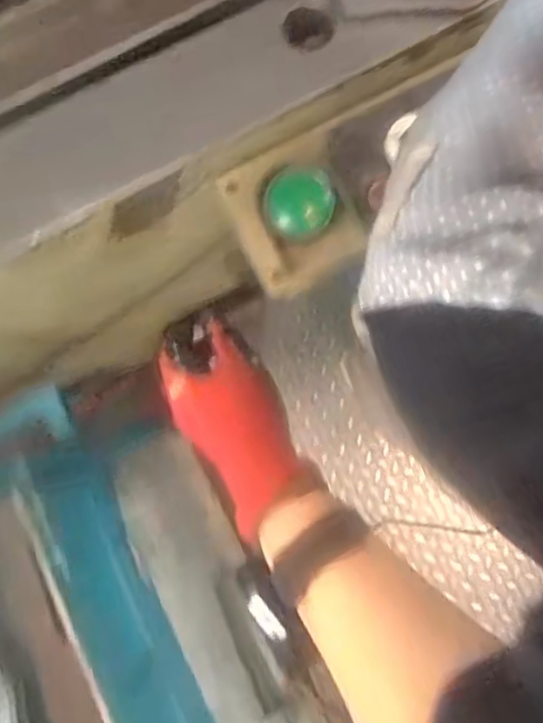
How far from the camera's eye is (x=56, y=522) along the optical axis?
1.070 m

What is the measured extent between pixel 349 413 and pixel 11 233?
85.5 centimetres

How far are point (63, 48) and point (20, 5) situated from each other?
58 millimetres

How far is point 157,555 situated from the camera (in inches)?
61.93

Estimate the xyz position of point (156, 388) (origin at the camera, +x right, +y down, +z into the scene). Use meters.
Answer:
(-0.300, 0.055, 1.808)

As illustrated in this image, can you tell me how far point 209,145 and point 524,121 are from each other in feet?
1.431

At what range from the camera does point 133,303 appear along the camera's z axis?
92.4cm

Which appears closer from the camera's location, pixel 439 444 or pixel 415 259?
pixel 415 259

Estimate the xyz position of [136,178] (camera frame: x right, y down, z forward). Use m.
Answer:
(-0.127, -0.176, 0.597)

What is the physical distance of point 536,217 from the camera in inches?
6.90

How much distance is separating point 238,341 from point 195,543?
1.224 metres

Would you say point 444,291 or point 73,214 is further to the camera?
point 73,214

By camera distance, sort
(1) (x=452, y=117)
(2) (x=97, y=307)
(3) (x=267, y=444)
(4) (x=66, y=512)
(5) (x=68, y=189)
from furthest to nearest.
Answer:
(4) (x=66, y=512), (2) (x=97, y=307), (5) (x=68, y=189), (3) (x=267, y=444), (1) (x=452, y=117)

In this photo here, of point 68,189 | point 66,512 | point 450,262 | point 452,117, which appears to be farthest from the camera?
point 66,512

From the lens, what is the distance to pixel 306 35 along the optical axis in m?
0.567

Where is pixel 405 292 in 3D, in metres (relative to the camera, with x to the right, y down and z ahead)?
(0.051, -0.027, 0.237)

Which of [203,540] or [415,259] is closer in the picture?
[415,259]

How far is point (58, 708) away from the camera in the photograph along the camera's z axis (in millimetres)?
1048

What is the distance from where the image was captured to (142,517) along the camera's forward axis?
1.555 metres

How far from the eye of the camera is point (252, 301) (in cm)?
134.2

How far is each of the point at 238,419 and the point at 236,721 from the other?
141.6 cm

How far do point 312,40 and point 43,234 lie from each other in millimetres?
316

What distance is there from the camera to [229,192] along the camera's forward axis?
2.131ft
